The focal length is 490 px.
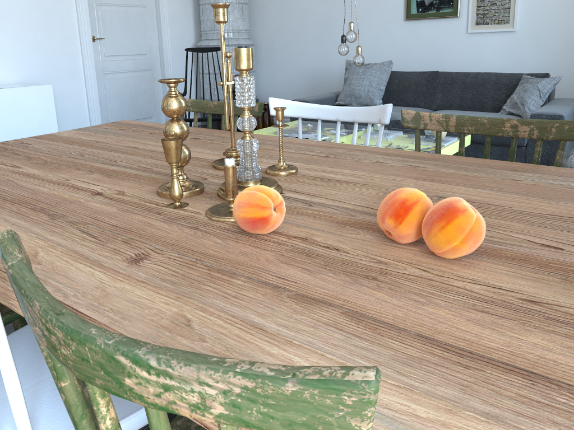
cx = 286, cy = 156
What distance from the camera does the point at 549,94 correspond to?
165 inches

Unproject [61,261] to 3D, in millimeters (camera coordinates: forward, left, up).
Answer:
(731, 333, -156)

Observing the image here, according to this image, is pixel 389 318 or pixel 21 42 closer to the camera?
pixel 389 318

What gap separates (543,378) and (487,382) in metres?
0.05

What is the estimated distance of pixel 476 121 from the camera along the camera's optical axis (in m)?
1.35

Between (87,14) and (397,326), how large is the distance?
5251mm

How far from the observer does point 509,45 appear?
4.60 meters

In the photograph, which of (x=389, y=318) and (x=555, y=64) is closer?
(x=389, y=318)

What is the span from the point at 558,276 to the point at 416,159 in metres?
0.66

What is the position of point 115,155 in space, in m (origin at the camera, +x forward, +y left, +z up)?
(1.46, 0.51, 0.00)

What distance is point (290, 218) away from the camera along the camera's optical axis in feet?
2.95

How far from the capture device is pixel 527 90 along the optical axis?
3943 mm

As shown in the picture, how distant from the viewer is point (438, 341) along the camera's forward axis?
1.69 feet

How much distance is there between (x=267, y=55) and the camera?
20.7ft

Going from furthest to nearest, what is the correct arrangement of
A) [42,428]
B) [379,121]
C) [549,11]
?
[549,11] > [379,121] > [42,428]

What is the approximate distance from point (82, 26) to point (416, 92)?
3.42 m

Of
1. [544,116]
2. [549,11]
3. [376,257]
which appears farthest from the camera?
[549,11]

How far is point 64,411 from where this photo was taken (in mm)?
814

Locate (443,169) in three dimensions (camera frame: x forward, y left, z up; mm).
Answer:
(1186, -375, -33)

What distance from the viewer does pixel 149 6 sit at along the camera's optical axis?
5.73 m

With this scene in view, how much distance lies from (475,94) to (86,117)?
3880 mm

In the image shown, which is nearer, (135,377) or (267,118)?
(135,377)

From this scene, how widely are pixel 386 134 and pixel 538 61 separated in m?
5.75
